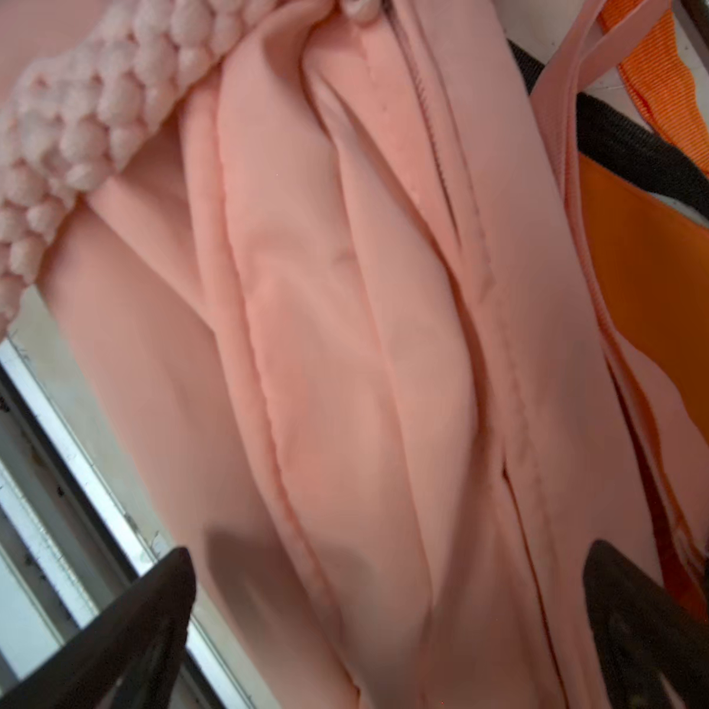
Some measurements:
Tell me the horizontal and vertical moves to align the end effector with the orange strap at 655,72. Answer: right 4.7in, then up 4.4in
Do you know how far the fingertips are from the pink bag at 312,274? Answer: 2.7in
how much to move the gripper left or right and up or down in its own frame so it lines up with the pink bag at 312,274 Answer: left 0.6in, then up 2.5in
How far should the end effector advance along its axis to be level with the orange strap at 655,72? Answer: 5.8in
